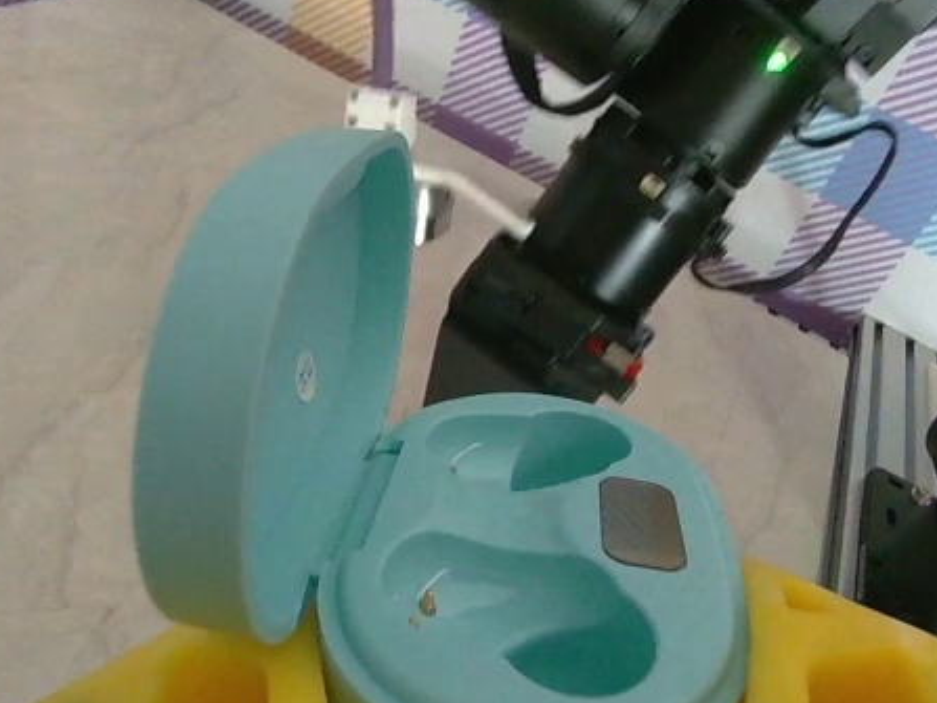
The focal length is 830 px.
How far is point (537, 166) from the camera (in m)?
0.79
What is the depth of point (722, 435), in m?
0.53
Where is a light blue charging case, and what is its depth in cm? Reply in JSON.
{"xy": [516, 559], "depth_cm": 7.8}
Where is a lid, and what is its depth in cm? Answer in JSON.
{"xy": [294, 422], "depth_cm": 8.0}
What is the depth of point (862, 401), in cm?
62.2
